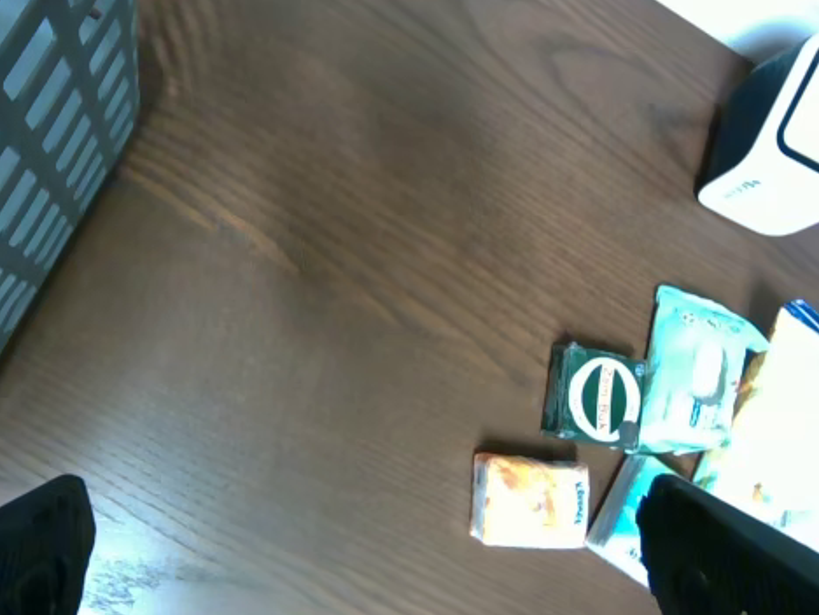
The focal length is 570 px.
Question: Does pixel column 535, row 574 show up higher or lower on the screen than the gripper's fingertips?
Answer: In the shot, pixel column 535, row 574 appears lower than the gripper's fingertips.

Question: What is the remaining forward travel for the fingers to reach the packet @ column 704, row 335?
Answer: About 29 centimeters along the axis.

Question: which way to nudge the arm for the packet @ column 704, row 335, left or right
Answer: Hmm, right.

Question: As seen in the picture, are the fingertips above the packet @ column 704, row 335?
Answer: No.

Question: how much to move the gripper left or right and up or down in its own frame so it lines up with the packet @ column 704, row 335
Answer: The gripper should go 25 centimeters right and 13 centimeters down.

